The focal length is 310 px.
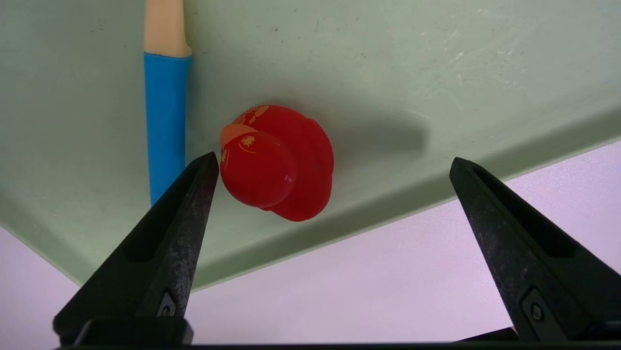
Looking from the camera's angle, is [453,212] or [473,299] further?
[473,299]

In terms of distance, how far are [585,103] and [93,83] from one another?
20.8 centimetres

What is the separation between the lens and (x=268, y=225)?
0.541 feet

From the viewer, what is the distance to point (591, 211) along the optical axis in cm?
16.5

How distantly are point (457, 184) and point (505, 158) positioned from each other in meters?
0.04

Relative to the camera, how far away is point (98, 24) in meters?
0.12

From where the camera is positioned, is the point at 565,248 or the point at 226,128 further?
the point at 226,128

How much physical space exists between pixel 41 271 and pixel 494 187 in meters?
0.24

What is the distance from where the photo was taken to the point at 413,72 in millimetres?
126

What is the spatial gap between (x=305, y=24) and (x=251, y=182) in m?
0.06

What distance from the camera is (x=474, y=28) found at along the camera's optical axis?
0.12m

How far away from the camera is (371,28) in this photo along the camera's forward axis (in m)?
0.12

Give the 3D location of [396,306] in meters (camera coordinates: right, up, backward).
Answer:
(0.056, -0.083, -0.202)

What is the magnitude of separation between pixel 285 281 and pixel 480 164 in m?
0.12

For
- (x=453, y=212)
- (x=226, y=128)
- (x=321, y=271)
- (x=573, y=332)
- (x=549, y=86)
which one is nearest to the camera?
(x=573, y=332)

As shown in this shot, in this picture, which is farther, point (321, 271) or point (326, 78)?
point (321, 271)

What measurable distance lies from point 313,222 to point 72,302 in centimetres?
11.2

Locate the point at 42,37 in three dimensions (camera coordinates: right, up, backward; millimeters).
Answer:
(-101, 52, -116)

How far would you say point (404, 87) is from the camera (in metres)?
0.13

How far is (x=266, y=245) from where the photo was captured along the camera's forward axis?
170 millimetres

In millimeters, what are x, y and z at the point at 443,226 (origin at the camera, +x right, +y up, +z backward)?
(72, -27, -169)

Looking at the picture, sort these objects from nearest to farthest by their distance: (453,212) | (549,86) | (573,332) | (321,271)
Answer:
1. (573,332)
2. (549,86)
3. (453,212)
4. (321,271)

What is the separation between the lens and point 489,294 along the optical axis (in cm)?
19.8
